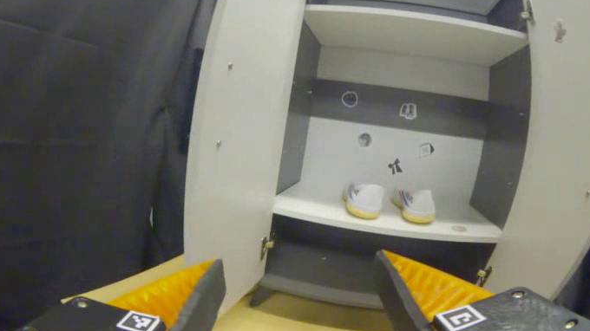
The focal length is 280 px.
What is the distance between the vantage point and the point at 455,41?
1.724ft

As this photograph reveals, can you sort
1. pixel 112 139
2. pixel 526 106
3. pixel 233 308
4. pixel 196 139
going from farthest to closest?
pixel 112 139 > pixel 233 308 > pixel 526 106 > pixel 196 139

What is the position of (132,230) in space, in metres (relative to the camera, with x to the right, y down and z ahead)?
(-0.739, 0.374, 1.095)

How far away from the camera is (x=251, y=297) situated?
718 millimetres

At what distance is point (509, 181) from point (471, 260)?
25.7 cm

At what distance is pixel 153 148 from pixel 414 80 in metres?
1.08

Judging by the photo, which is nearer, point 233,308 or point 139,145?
point 233,308

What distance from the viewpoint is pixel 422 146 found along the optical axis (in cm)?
75.7

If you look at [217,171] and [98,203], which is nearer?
[217,171]

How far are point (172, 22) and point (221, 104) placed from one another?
41.14 inches

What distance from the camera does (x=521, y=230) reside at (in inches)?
15.32

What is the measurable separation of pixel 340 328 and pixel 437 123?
0.71 m

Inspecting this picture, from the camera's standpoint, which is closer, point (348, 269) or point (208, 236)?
point (208, 236)

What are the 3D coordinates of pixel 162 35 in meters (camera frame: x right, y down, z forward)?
(-0.588, -0.618, 0.984)

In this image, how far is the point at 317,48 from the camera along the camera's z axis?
752mm

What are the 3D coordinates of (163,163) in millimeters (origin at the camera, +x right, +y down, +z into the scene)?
(-603, 7, 1179)

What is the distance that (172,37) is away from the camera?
1.03m

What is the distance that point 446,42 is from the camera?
54.9 centimetres

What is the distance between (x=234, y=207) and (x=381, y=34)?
569 mm

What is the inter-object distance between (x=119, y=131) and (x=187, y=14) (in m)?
0.70

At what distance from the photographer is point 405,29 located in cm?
53.5

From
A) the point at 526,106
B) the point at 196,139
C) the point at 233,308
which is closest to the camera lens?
the point at 196,139

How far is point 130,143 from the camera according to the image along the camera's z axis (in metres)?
1.01
